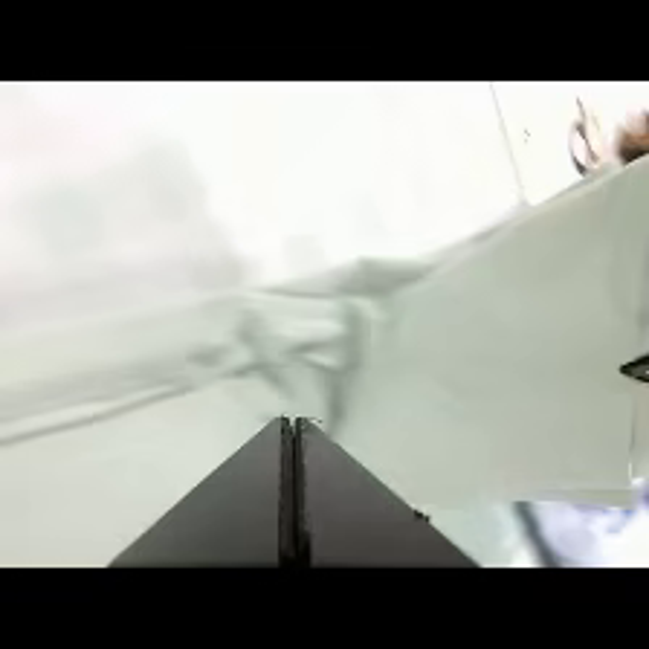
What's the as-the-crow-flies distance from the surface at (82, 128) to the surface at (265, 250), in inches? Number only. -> 5.3
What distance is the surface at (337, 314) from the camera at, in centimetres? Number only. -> 47.7
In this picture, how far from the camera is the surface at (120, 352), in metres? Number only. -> 0.363
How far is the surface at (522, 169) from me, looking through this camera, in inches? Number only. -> 26.3
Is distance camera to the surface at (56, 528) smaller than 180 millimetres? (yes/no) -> no
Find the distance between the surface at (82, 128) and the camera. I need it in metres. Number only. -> 0.341
